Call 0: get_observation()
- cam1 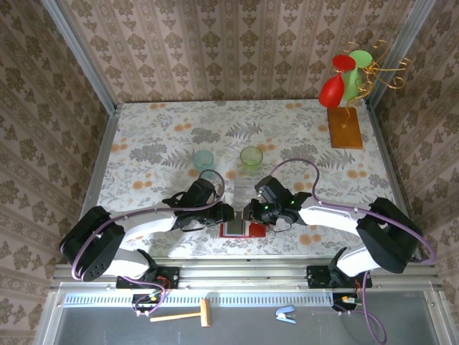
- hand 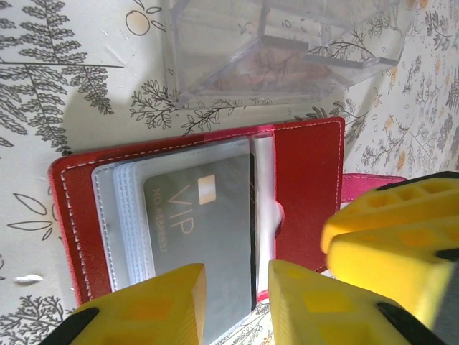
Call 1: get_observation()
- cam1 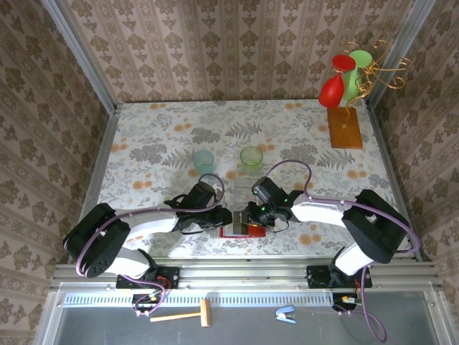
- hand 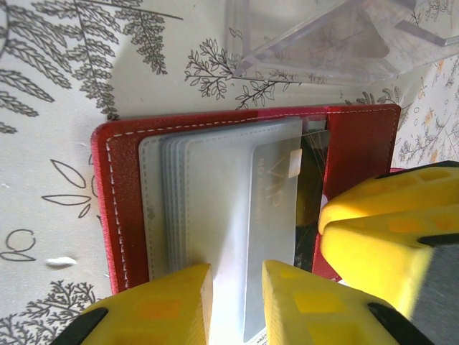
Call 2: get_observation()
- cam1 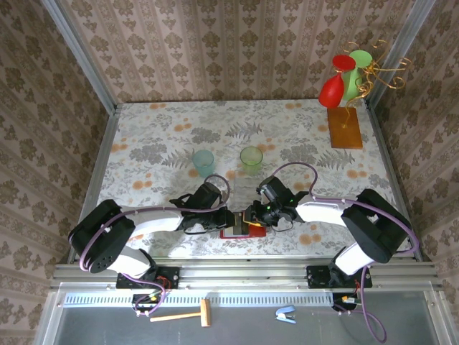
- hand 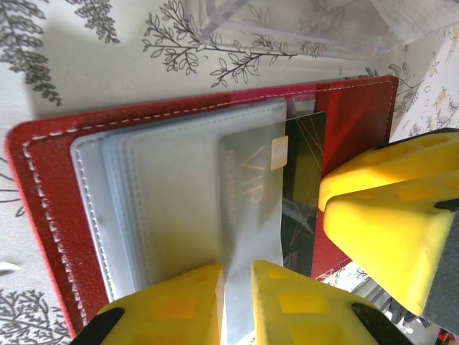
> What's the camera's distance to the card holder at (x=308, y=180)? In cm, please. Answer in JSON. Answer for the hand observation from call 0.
{"result_cm": 16.9}
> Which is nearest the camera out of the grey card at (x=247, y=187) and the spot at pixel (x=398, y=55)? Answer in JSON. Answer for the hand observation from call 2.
{"result": "grey card at (x=247, y=187)"}
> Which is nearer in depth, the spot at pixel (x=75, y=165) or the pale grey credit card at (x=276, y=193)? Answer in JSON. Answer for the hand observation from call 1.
{"result": "spot at pixel (x=75, y=165)"}
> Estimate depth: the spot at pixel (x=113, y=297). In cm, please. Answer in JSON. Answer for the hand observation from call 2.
{"result_cm": 7.6}
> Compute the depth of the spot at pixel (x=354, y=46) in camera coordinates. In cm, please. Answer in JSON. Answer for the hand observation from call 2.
{"result_cm": 12.8}
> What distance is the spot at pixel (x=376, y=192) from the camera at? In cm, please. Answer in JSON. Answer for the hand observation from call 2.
{"result_cm": 9.6}
